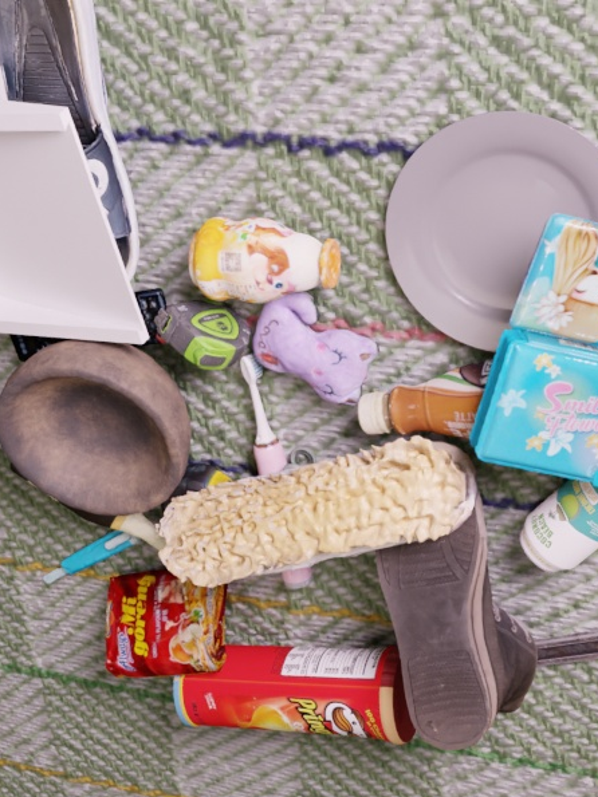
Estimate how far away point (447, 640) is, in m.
0.961
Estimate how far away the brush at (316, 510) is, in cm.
97.5
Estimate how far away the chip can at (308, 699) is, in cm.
112.2
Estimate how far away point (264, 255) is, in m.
0.885
